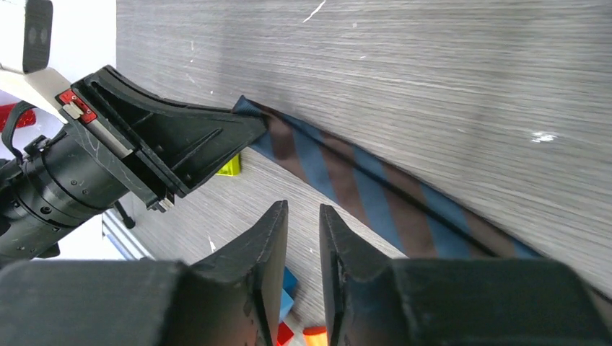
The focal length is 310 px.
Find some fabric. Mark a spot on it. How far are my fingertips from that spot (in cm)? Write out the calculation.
Where the fingertips would meet: pixel (301, 209), depth ~ 14.9 cm
Fabric: pixel (419, 220), depth ~ 20.5 cm
Forward = object depth - fingertip depth = 20.5 - 14.9 = 5.6 cm
Right of the fingertips ~ 7.7 cm
Down from the fingertips ~ 1.4 cm
Total distance = sqrt(forward**2 + right**2 + down**2) = sqrt(5.6**2 + 7.7**2 + 1.4**2) = 9.6 cm
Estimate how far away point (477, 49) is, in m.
0.180
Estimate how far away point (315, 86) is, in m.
0.259
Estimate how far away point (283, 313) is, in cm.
28.0
